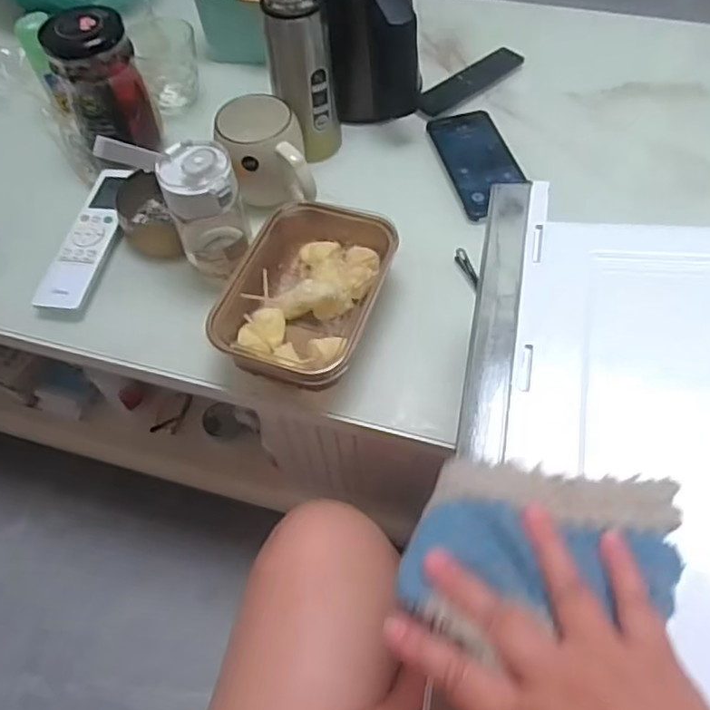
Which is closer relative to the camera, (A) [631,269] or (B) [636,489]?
(B) [636,489]

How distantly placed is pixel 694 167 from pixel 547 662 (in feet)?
1.93

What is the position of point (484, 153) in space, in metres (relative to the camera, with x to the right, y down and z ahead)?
(0.147, -0.228, 0.696)

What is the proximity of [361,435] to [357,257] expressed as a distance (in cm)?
18.0

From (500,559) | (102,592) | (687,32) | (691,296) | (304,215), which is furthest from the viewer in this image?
(102,592)

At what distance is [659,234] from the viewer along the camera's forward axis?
0.38 m

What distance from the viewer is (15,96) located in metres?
0.80

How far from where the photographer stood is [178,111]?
31.71 inches

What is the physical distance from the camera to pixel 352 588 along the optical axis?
452 millimetres

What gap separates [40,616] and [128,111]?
696 mm

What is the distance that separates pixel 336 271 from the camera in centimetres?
59.8

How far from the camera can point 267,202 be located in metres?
0.65

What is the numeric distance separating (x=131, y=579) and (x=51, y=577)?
12.6 centimetres

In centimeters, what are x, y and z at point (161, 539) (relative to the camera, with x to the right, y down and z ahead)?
(-27.8, 26.4, 93.2)

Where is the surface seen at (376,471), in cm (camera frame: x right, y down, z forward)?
(2.4, 12.5, 68.4)

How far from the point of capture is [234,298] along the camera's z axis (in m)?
0.56

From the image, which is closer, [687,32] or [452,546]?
[452,546]

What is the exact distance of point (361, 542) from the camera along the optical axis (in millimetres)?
473

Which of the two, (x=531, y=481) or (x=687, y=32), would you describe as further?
(x=687, y=32)

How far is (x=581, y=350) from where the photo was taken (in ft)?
1.19

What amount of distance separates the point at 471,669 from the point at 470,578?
3.8cm

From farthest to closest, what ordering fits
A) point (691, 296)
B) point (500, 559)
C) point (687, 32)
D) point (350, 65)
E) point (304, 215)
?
point (687, 32), point (350, 65), point (304, 215), point (691, 296), point (500, 559)

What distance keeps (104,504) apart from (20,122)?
0.56 meters
